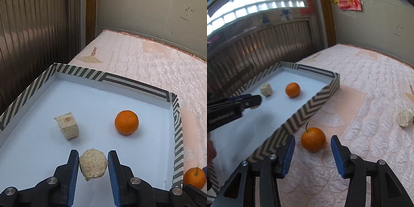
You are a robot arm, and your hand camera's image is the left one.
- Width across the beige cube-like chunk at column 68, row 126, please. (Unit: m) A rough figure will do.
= 0.02
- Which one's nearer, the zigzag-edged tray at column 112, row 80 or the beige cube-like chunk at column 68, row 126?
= beige cube-like chunk
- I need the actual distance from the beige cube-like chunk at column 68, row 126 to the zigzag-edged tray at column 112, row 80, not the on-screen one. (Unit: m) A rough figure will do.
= 0.12
